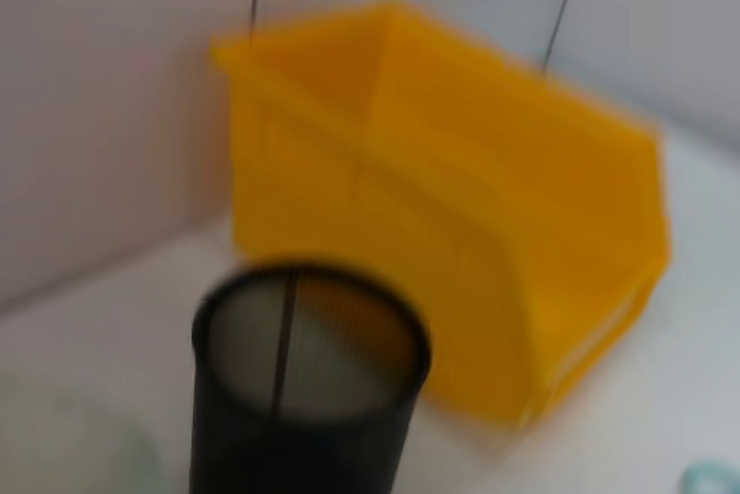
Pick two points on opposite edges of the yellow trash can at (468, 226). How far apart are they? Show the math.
True size ≈ 24.1 cm
Endpoints: (233, 99), (636, 316)
Size in pixels = √((636 − 233)² + (316 − 99)²) = 458 px
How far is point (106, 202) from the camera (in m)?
0.411
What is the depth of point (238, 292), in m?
0.300
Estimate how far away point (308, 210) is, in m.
0.402
